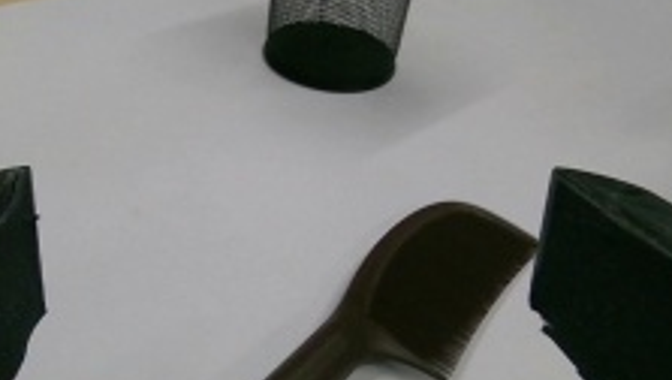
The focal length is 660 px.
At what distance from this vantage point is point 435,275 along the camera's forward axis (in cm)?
26.8

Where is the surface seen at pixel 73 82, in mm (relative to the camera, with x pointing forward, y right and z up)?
(351, -146, 60)

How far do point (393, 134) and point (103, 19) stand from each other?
0.209 metres

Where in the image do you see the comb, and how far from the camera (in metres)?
(332, 372), 0.215 metres

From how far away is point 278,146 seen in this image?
0.334 m

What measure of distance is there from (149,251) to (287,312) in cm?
6.3

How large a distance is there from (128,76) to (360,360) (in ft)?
0.740

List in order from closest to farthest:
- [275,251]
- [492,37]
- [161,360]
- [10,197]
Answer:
[10,197], [161,360], [275,251], [492,37]

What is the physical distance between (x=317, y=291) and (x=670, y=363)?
0.606 ft

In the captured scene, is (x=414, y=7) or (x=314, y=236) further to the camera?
(x=414, y=7)

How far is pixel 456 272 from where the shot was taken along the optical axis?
0.274m

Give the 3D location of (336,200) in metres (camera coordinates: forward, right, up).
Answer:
(0.308, -0.001, -0.005)

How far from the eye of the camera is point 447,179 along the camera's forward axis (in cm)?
33.6

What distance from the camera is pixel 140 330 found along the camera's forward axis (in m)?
0.228

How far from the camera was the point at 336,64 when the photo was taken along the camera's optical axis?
37.7 cm

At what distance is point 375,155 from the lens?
1.120 ft

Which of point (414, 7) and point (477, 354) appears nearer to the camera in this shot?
point (477, 354)

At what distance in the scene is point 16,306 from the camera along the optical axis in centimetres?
8.7
